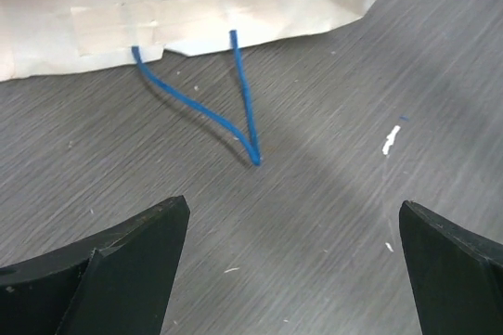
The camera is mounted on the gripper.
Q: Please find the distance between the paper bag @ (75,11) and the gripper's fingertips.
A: 23.7 cm
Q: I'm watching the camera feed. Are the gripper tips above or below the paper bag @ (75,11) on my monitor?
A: below
